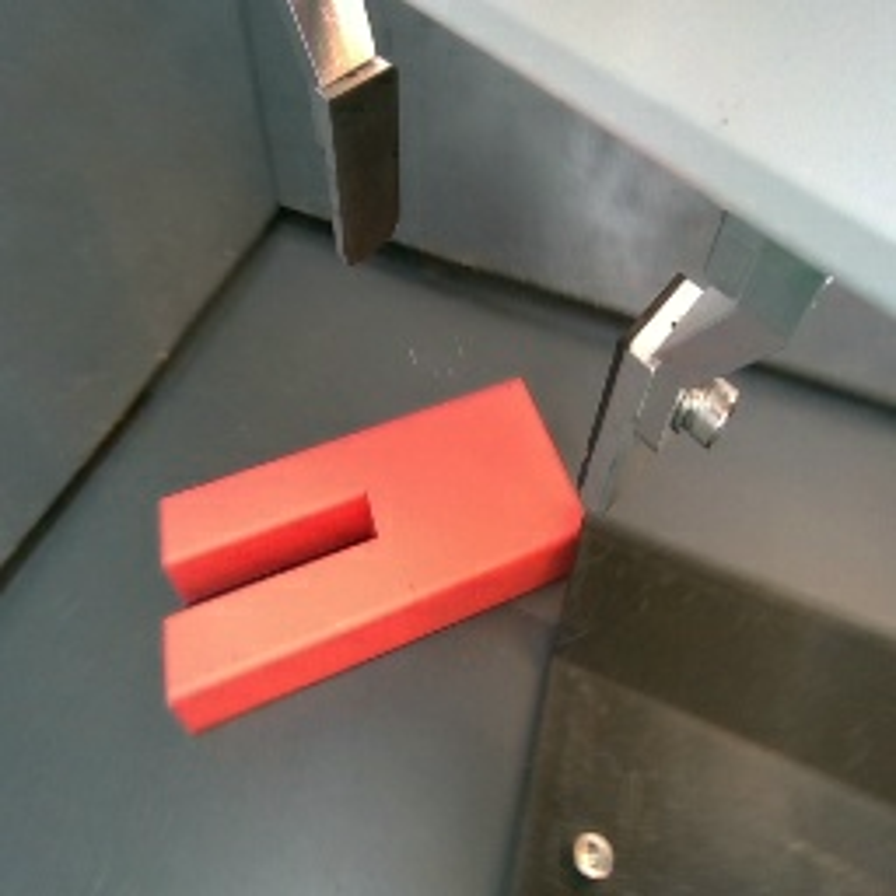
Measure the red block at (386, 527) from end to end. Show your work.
True size ~ 14.9 cm
Edges: (166, 622), (555, 456)
Size in the image = sqrt((555 - 166)**2 + (622 - 456)**2) = 423 px
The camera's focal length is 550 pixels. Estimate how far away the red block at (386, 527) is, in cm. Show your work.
Distance from the camera = focal length * true size / size in the image = 550 * 14.9 / 423 = 19.4 cm
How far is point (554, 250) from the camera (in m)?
0.289
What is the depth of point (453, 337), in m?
0.287
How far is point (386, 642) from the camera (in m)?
0.197
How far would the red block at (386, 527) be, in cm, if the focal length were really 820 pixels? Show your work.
Distance from the camera = focal length * true size / size in the image = 820 * 14.9 / 423 = 28.9 cm
